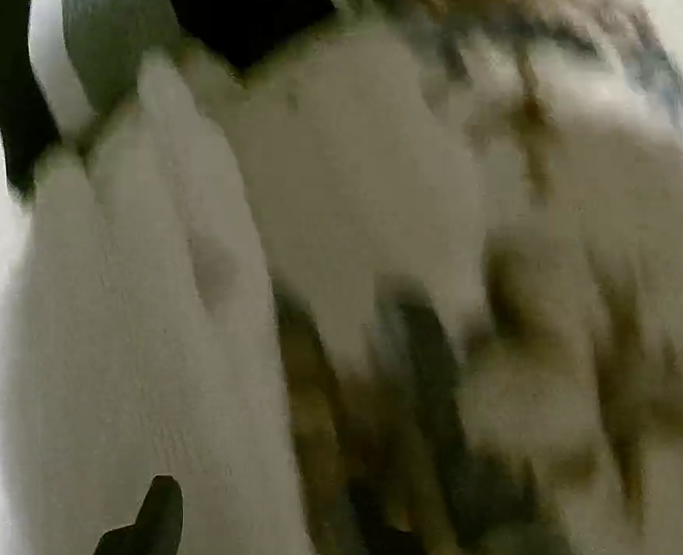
Depth-wise, of the surface at 618,402 and the surface at 249,529, the nearer is the surface at 618,402.
Depth-wise, of the surface at 406,85 and the surface at 36,126, the nearer is the surface at 406,85.
The photo places the surface at 611,138 at a depth of 155 millimeters.
The surface at 556,412 appears at a camera distance of 153 millimeters.
The surface at 501,459 lies at roughly 157 millimeters from the camera.
